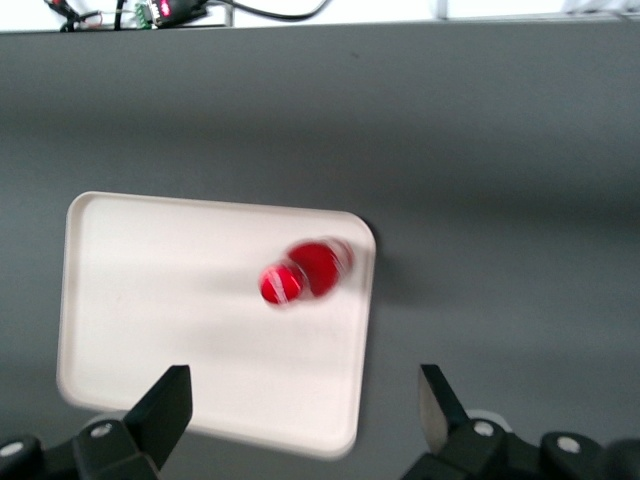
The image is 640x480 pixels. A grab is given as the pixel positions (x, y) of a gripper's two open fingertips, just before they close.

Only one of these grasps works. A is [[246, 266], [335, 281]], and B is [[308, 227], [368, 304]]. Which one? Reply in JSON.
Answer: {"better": "A", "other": "misses"}

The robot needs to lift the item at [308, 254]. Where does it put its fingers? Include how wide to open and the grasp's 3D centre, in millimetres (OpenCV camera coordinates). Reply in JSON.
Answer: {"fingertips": [[285, 245], [318, 307]], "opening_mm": 57, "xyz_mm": [-18, 29, 312]}

